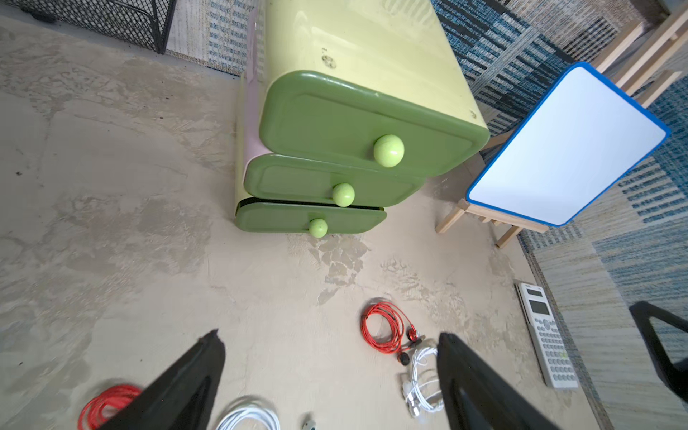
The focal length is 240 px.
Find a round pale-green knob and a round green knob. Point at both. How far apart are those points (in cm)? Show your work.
Round pale-green knob: at (319, 226), depth ≈ 29.6 cm
Round green knob: at (388, 151), depth ≈ 18.0 cm
Offset in the image plane ≈ 8.4 cm
Depth offset = 29.6 - 18.0 = 11.6 cm
Total distance = √(offset in the image plane² + depth offset²) = √(8.4² + 11.6²) = 14.3 cm
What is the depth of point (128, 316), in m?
0.226
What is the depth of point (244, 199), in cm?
25.5
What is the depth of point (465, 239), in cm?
48.5
